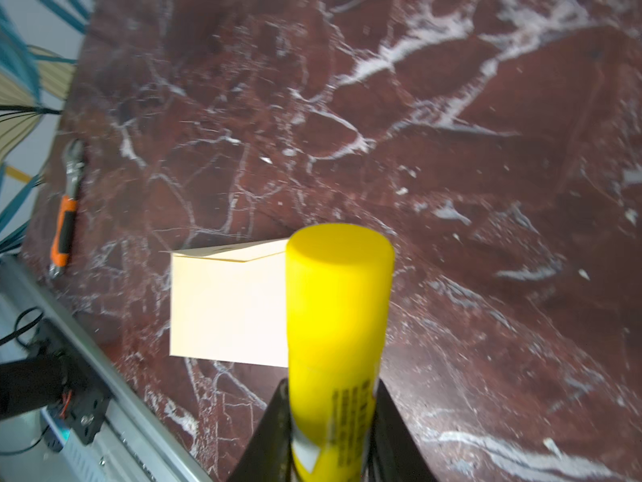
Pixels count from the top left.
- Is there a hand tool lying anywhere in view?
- Yes, a wrench is lying on the left side.
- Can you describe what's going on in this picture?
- A gripper with dark fingers holds a yellow cylindrical object above a reddish-brown, marble-patterned surface. A pale, box-like item sits partly behind it, and an adjustable wrench with an orange and black handle lies off to the left. A metal rail and some black equipment show at the lower left, with some blurry colorful strands at the upper left.
- From this vantage point, how far off is the yellow glue stick at pixel (338, 300)? In m, please.
- around 0.056m
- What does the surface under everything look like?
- Reddish-brown marble with white veins
